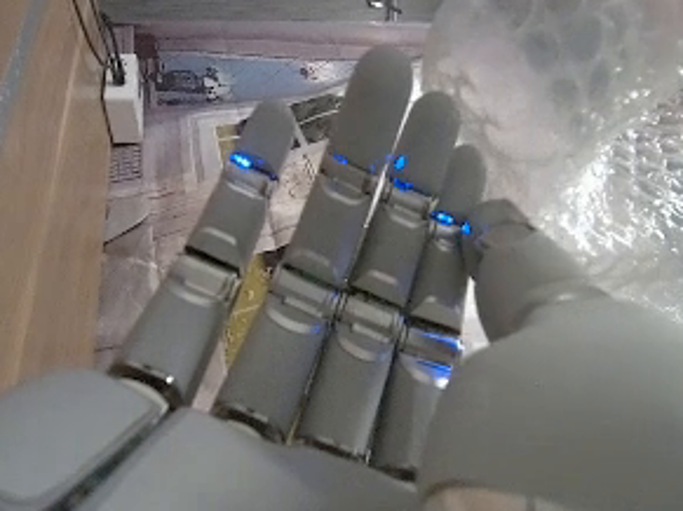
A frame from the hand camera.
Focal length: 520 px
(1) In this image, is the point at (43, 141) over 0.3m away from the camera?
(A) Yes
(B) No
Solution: A
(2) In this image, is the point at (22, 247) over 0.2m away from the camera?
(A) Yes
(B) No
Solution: A
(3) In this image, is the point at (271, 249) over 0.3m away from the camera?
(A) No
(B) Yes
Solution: B
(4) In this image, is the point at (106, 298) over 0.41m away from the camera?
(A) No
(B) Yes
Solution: B
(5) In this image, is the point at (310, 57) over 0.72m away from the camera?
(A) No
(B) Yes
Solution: B
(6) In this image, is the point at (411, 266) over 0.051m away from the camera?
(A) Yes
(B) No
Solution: A
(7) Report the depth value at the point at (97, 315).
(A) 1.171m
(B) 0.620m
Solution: B
